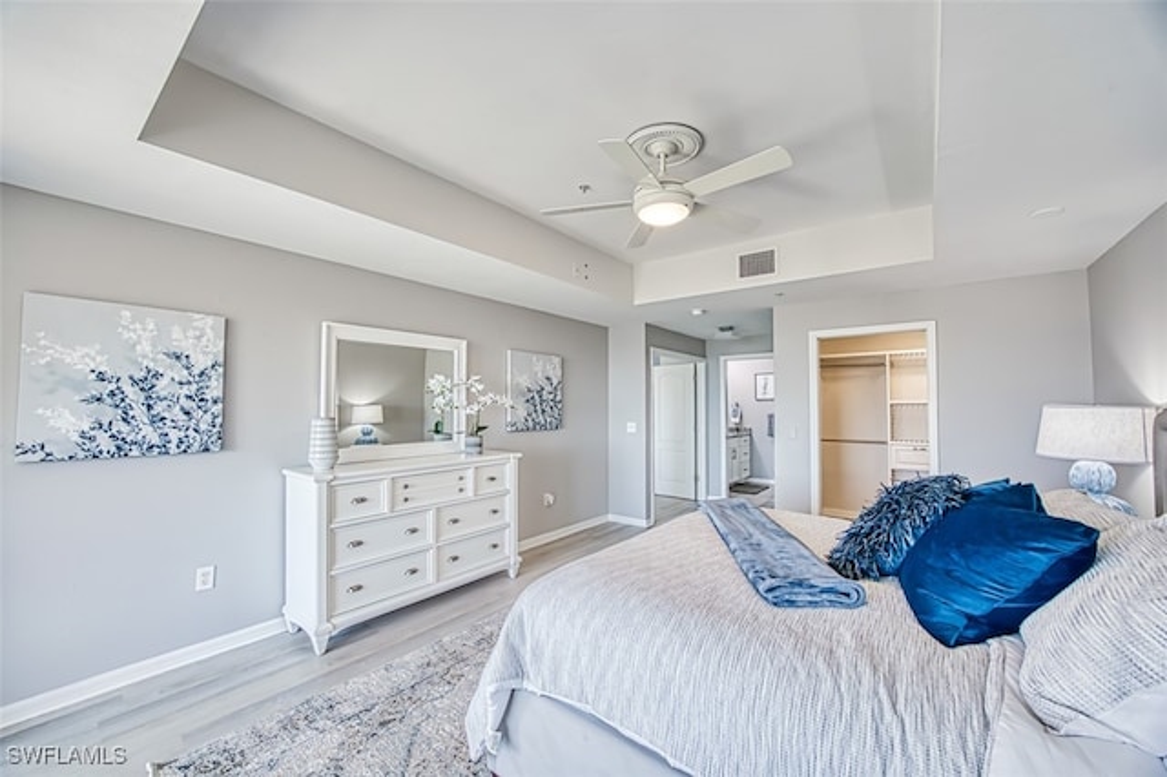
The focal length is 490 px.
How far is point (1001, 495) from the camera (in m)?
1.69
